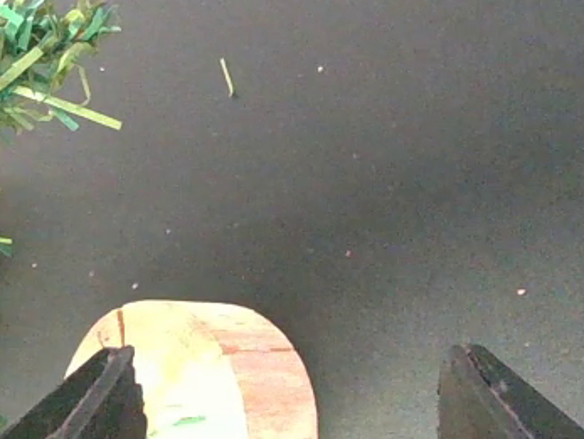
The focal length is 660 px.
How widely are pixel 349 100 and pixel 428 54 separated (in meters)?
0.038

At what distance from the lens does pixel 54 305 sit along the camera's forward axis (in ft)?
1.164

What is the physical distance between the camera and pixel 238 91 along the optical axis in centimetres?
31.2

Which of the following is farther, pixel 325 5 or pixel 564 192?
pixel 325 5

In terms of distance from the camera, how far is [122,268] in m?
0.334

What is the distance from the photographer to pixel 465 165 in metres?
0.250

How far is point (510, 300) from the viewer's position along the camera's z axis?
236 millimetres

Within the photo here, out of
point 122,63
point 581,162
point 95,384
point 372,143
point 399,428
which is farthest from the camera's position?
point 122,63

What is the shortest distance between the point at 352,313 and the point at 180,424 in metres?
0.078

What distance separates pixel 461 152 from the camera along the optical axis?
0.251 m

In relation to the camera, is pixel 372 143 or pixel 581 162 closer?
pixel 581 162

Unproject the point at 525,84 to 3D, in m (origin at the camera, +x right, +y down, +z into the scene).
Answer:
(0.087, -0.050, 0.242)

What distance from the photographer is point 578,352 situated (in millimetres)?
223

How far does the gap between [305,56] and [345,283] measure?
0.340 ft

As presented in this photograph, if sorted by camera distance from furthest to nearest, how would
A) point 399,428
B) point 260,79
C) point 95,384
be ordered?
1. point 260,79
2. point 399,428
3. point 95,384

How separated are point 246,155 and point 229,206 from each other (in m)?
0.024

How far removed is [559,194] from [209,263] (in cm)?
15.3

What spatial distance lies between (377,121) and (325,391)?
4.32 inches

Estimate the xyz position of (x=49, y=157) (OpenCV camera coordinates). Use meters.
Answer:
(-0.141, -0.036, 0.377)

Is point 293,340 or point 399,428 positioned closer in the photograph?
point 399,428

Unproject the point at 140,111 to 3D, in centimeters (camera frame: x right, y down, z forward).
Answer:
(-8.0, -5.7, 34.3)

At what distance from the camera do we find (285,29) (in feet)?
0.992

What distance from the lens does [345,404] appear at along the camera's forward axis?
0.262m
